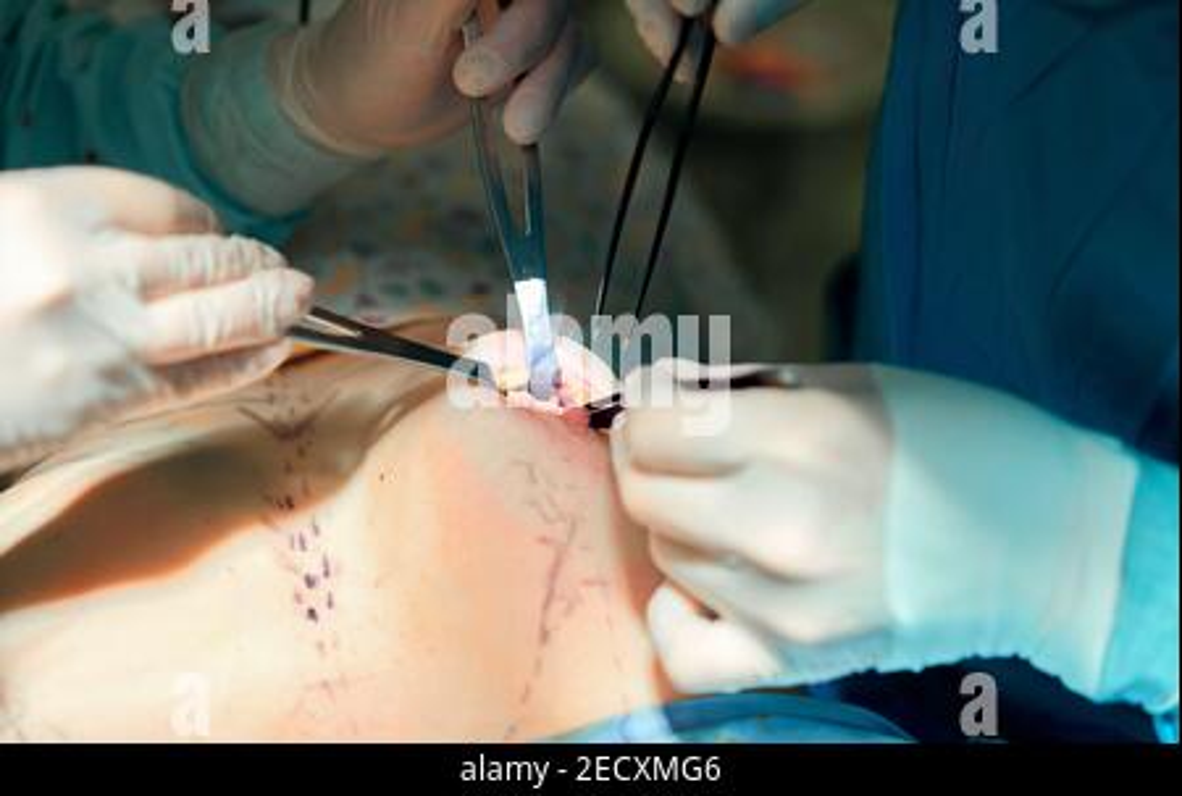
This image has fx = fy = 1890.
Q1. Tell me if the surgical tweezers near column 382, row 345 is nearer to the camera than 2 metres. Reply YES or NO.
A1. YES

Q2. the white latex glove near column 875, row 531 or point column 981, row 337 nearer to camera
A2. The white latex glove near column 875, row 531

Q3. How much extra distance from the camera does point column 563, row 266 have compared with point column 1051, row 623 (m)? No need to be exact.
A3. 0.31 metres

Q4. What's the range from the camera to point column 1094, row 274 (m)? No need to be exact.
A4. 0.69 metres

Q5. Judging from the image, how far is the white latex glove near column 875, row 531 from the surgical tweezers near column 382, row 345 (m)? No need to be exact.
A5. 0.22 metres

